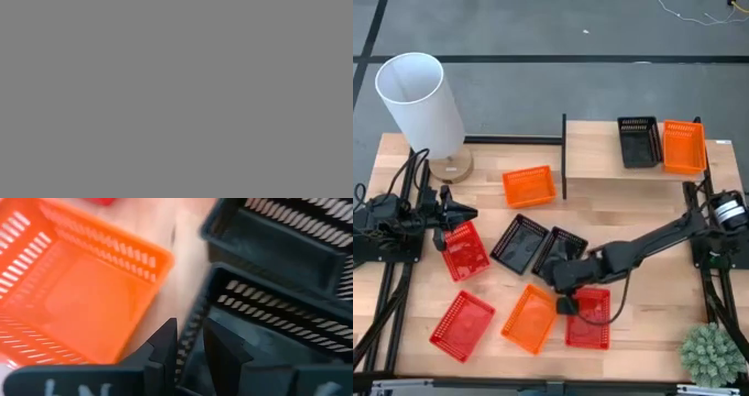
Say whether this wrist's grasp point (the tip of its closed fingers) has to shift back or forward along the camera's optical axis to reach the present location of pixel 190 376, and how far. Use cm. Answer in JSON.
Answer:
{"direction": "forward", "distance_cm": 5.2}

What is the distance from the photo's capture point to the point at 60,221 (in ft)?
0.587

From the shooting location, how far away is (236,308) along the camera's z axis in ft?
0.555

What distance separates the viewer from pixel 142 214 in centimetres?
22.0

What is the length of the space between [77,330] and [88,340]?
15 mm

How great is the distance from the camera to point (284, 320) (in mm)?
153

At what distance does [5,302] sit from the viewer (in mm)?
179

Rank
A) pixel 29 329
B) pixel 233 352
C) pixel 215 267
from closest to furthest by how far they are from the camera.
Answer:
pixel 233 352, pixel 215 267, pixel 29 329

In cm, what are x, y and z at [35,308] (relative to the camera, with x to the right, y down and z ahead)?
(-14.2, 1.1, 17.9)

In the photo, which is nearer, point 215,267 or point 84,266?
point 215,267

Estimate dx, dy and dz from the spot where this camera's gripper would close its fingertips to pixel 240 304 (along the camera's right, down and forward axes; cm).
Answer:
(4.7, -1.2, 5.1)

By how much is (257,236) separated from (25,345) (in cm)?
25.3

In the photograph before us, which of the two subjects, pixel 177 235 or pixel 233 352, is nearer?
pixel 233 352

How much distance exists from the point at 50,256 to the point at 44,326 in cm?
8.1

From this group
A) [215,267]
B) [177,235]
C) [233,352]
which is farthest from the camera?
[177,235]

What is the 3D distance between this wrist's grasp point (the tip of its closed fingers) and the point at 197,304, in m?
0.024

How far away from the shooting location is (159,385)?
49mm

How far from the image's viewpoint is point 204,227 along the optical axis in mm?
153

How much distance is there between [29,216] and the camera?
17.5 cm

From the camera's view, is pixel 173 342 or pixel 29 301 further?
pixel 29 301

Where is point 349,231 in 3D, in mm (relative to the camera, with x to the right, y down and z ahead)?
(195, -74, 198)

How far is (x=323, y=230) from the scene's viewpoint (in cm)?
20.7

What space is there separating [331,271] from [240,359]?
21.5 cm

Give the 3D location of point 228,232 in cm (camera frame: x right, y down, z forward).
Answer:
(6.3, -7.9, 21.4)

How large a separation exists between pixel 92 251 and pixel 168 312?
0.359 ft

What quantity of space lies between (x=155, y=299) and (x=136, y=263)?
41mm

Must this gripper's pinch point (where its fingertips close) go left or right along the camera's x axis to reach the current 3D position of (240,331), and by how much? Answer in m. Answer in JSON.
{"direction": "right", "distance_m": 0.053}
